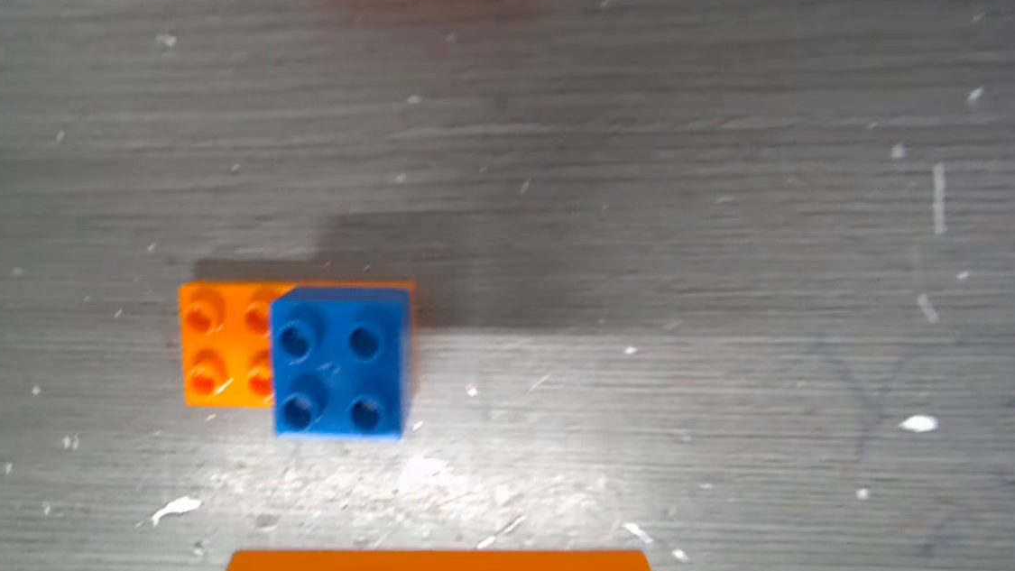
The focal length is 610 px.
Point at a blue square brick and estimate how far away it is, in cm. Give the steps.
Location: (337, 347)
Endpoints: (338, 436), (341, 289)
Span in pixels = sqrt((341 - 338)**2 + (436 - 289)**2) = 147 px
Actual span ~ 3.3 cm
Depth = focal length * actual span / span in pixels = 610 * 3.3 / 147 = 13.7 cm
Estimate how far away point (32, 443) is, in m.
0.184
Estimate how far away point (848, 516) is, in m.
0.167
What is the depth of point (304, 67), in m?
0.161
